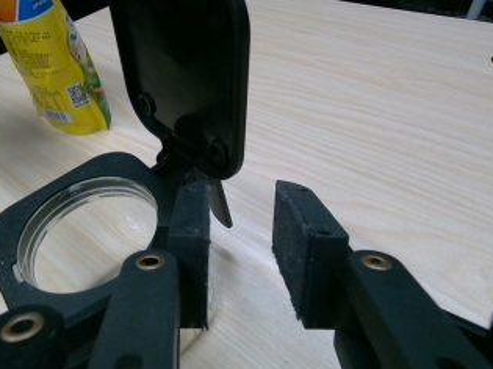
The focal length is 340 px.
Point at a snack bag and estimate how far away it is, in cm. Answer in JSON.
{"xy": [43, 42], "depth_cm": 25.7}
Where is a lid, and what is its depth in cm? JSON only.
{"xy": [182, 36], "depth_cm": 10.9}
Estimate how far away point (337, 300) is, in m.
0.076
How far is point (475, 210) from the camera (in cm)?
22.0
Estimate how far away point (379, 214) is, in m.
0.225
